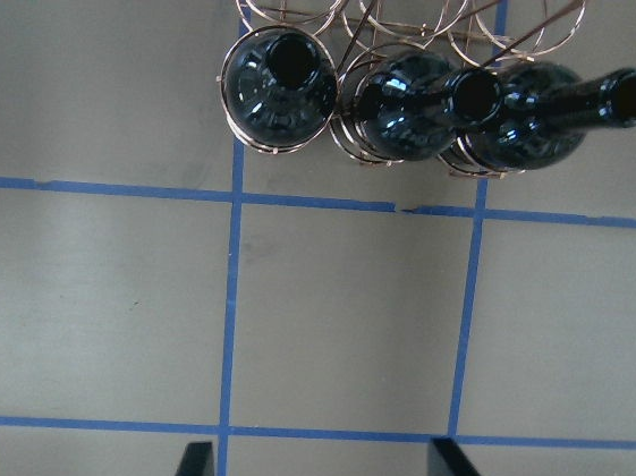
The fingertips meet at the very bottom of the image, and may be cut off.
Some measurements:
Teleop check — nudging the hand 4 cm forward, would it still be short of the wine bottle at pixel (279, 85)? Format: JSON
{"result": true}
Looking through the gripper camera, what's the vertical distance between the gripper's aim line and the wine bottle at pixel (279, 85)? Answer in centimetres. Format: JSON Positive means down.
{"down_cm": -14}
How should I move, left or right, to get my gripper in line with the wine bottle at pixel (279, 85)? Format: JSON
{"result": "left"}
